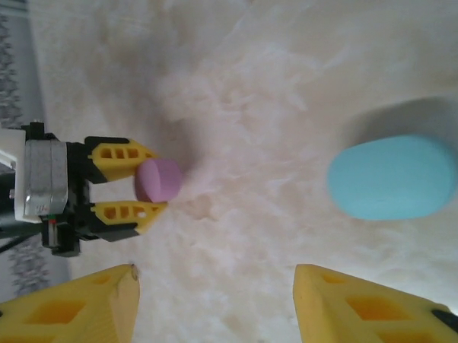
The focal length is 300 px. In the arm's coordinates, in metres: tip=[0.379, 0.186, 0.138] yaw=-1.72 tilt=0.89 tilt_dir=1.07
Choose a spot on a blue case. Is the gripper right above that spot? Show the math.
Blue case: at (393, 178)
Spot straight below the gripper: (359, 210)
Offset right in the picture: about 0.015 m
Offset up in the picture: about 0.020 m
Picture right, in the arm's axes = (cos(yaw), sin(yaw)) = (cos(-1.72), sin(-1.72)) = (-0.149, -0.989)
Picture up, in the arm's axes = (-sin(yaw), cos(yaw)) = (0.989, -0.149)
Move = offset right * picture right + offset up * picture up = 0.015 * (-0.149, -0.989) + 0.020 * (0.989, -0.149) = (0.018, -0.018) m
New position = tip + move = (0.379, 0.186) + (0.018, -0.018) = (0.397, 0.168) m
Distance to move = sqrt(0.018^2 + (-0.018)^2) = 0.025 m
Lined up (within 0.02 m)? 0.025 >= 0.02, so no
